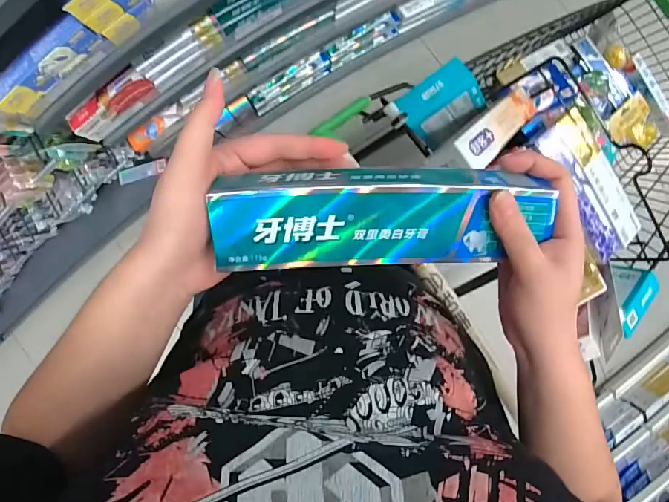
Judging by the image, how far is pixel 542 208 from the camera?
29.0 centimetres

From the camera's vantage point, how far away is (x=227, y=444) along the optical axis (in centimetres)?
21.0

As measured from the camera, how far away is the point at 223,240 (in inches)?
11.07

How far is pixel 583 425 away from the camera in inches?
11.89

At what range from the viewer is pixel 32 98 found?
489 mm

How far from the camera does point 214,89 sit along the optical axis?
26.0cm

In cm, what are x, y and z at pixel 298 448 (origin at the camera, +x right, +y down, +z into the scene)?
(-1.8, 10.1, 21.8)

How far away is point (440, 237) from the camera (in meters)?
0.29

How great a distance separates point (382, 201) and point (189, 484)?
7.54 inches

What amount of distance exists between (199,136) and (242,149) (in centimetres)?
4.7

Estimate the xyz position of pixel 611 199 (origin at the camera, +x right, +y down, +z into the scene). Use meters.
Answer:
(0.392, -0.089, 0.564)

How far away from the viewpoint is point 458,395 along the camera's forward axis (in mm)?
296

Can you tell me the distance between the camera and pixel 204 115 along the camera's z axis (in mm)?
259

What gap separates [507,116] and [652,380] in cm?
140.6

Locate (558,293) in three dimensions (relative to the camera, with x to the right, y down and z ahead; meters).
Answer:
(0.151, 0.024, 0.282)

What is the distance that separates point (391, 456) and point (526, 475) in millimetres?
83

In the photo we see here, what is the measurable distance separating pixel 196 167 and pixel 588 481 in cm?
37.2

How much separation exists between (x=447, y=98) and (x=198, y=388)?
0.47m
